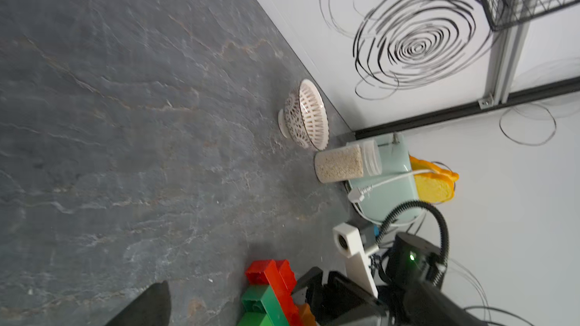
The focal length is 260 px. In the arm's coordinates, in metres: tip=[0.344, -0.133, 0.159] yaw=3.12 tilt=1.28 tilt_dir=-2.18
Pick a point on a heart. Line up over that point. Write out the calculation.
Heart: at (273, 317)
Going straight down, the gripper lands at: (73, 288)
Offset right in the image ≈ 0.187 m
Offset up in the image ≈ -0.031 m
Image right, in the arm's axes = (cos(yaw), sin(yaw)) = (cos(3.12), sin(3.12)) = (-1.000, 0.022)
Image up, in the arm's axes = (-sin(yaw), cos(yaw)) = (-0.022, -1.000)
Move = offset right · image right + offset up · image up = 0.187 · (-1.000, 0.022) + (-0.031) · (-0.022, -1.000) = (-0.186, 0.035) m
Goal = tip + move = (0.344, -0.133) + (-0.186, 0.035) = (0.158, -0.098) m
Length of the move = √((-0.186)² + 0.035²) = 0.189 m
Already lined up (within 0.02 m)? 0.189 ≥ 0.02, so no
